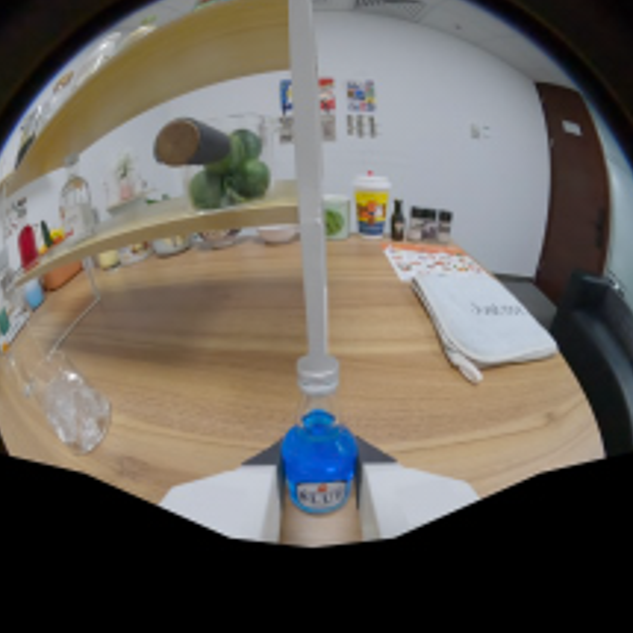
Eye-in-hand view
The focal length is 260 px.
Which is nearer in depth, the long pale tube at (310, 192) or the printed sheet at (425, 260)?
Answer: the long pale tube
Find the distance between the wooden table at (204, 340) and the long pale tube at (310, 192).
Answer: ~23.4 cm
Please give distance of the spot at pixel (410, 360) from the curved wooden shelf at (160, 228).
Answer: ~24.8 cm
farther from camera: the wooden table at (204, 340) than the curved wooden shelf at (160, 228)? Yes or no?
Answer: yes
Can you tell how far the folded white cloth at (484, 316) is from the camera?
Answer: ~27.7 cm
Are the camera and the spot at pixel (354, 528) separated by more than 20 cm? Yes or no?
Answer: no
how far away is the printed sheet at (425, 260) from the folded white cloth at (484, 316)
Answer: ~22.5 cm
